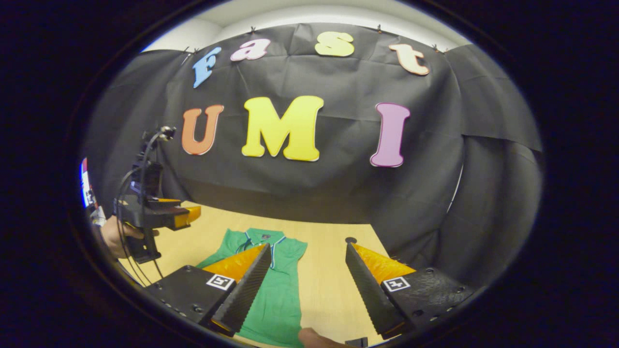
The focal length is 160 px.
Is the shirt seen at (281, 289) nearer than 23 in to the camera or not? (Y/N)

Y.

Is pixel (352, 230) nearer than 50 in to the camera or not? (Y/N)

Y.

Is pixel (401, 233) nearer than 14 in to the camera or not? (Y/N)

N.

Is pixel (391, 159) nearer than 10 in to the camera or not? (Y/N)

N.

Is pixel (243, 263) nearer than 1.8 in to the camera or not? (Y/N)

N.

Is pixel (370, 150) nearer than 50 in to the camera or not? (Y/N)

Y.

